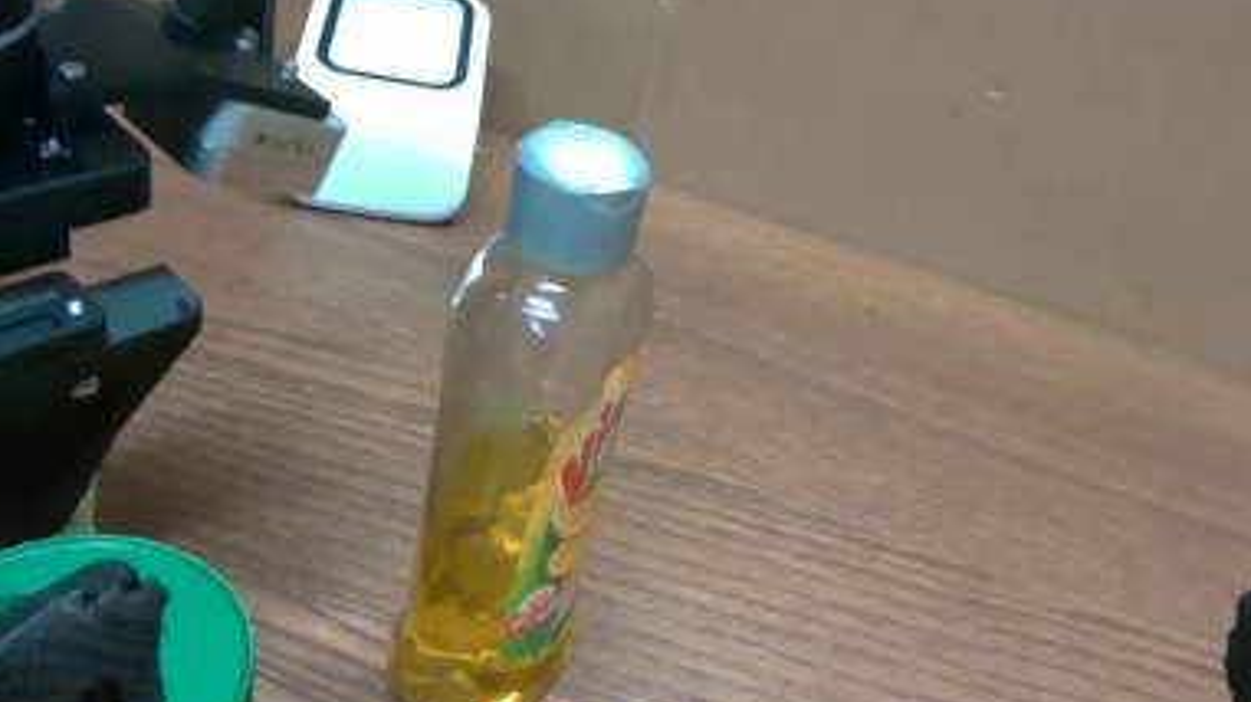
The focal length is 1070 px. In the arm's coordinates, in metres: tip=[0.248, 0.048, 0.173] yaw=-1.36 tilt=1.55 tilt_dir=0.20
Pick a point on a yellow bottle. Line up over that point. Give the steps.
Yellow bottle: pixel (553, 300)
Where the gripper would land: below the picture
Error right in the picture ≈ -0.025 m
Error up in the picture ≈ 0.140 m
Picture right, in the arm's axes = (cos(yaw), sin(yaw)) = (cos(-1.36), sin(-1.36)) = (0.209, -0.978)
Picture up, in the arm's axes = (-sin(yaw), cos(yaw)) = (0.978, 0.209)
Move = error right × picture right + error up × picture up = -0.025 × (0.209, -0.978) + 0.140 × (0.978, 0.209) = (0.132, 0.054) m
Target = tip + move = (0.248, 0.048) + (0.132, 0.054) = (0.380, 0.102) m
Length of the move = √(0.132² + 0.054²) = 0.143 m
Already lined up (within 0.02 m)? 0.143 ≥ 0.02, so no
